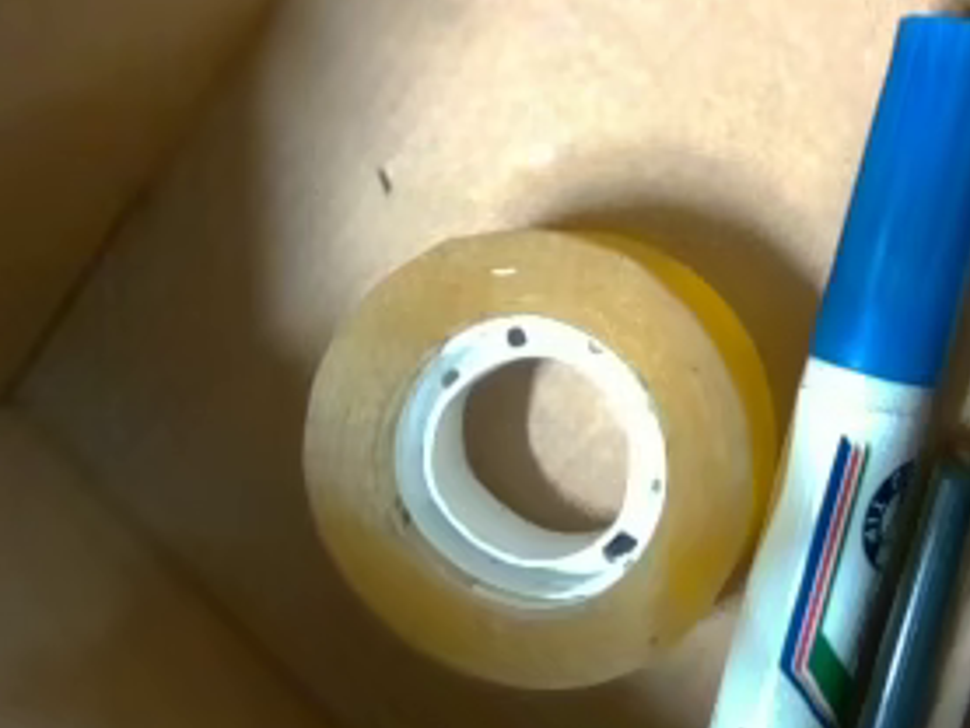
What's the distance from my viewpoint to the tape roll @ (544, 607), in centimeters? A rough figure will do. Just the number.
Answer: 14
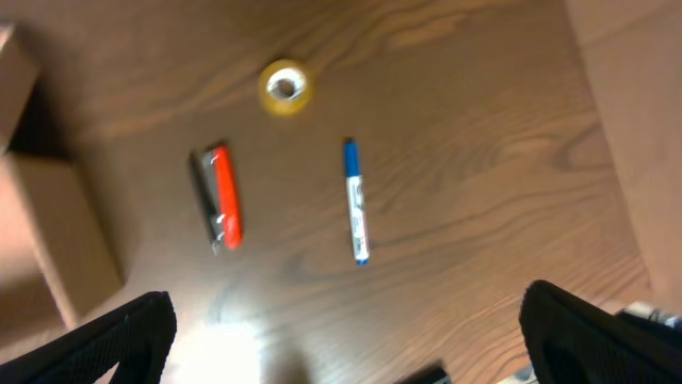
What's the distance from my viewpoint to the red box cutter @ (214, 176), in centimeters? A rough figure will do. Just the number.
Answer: 37
